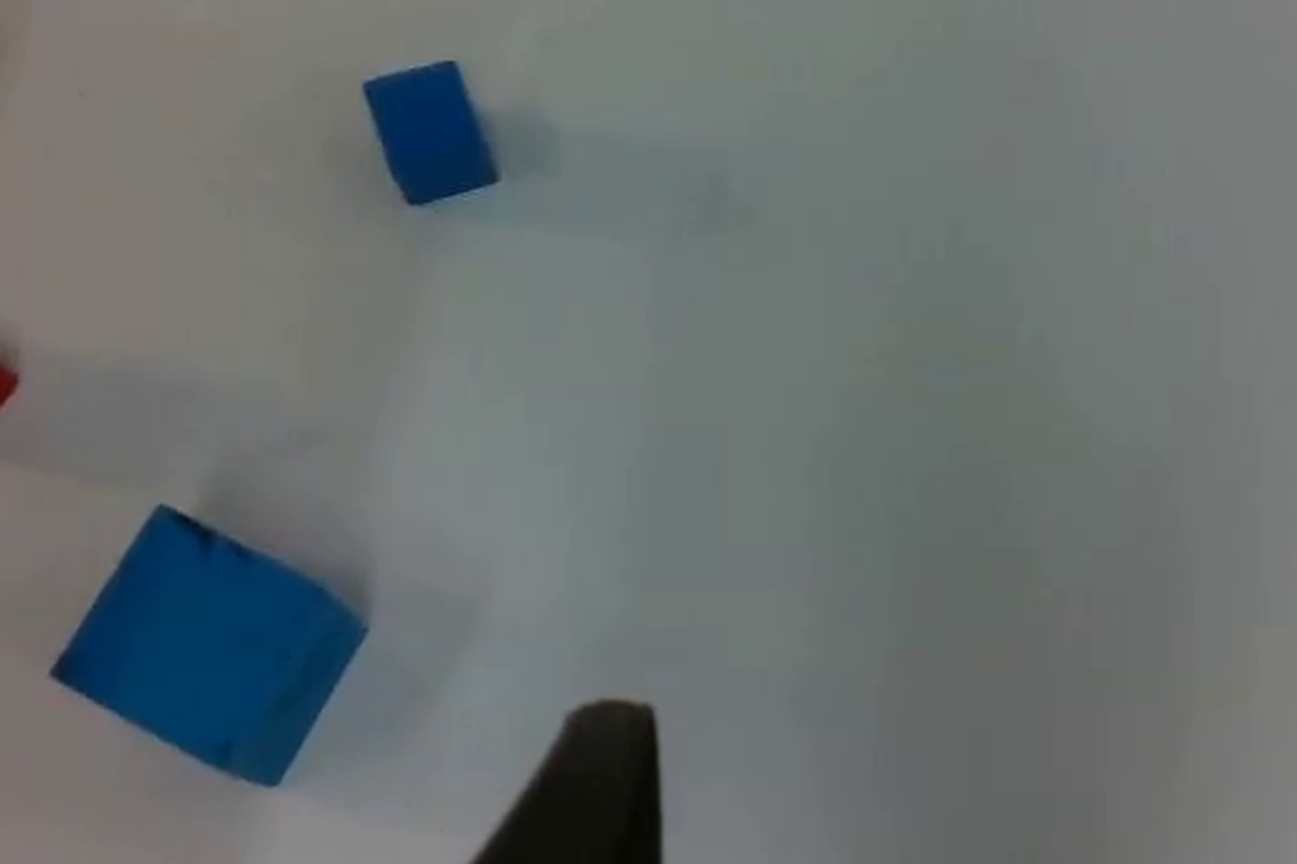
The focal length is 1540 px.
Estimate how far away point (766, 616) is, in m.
0.427
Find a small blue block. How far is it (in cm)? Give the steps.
Pixel: (206, 642)
Opposite edges: (106, 586), (319, 708)
Size in pixels = sqrt((319 - 106)**2 + (708 - 586)**2) = 245 px
Physical size ~ 6.3 cm
Depth = focal length * physical size / size in pixels = 1540 * 6.3 / 245 = 39.6 cm
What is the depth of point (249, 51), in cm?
48.9
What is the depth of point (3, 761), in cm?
41.4
